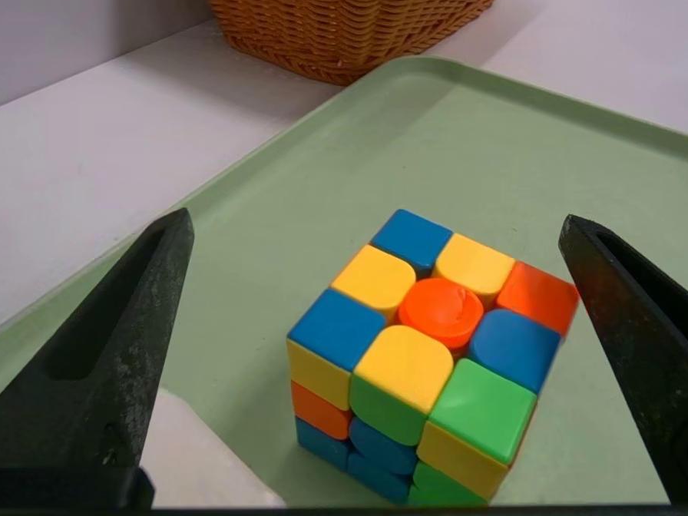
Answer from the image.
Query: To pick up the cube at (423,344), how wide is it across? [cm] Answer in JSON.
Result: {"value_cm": 5.4}
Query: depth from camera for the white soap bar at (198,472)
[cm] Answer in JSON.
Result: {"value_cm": 11.8}
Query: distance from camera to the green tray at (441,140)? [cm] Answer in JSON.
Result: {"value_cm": 27.2}
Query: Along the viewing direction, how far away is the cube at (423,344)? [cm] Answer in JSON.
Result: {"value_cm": 11.3}
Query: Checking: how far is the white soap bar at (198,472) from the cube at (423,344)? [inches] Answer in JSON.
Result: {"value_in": 2.4}
